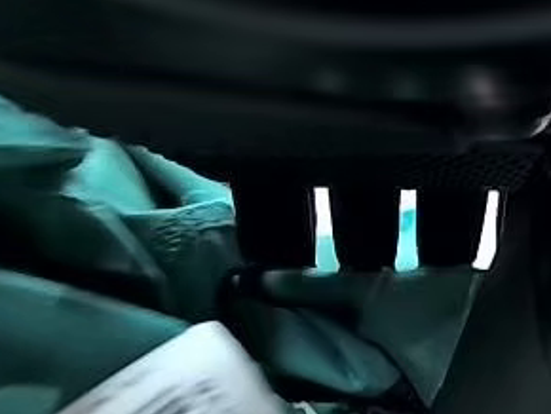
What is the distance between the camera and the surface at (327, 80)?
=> 2.3 in
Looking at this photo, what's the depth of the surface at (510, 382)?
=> 2.4 in
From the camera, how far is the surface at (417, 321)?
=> 4.1 in
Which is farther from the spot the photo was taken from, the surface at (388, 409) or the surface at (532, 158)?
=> The surface at (388, 409)
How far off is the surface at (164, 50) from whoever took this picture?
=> 2.4 in
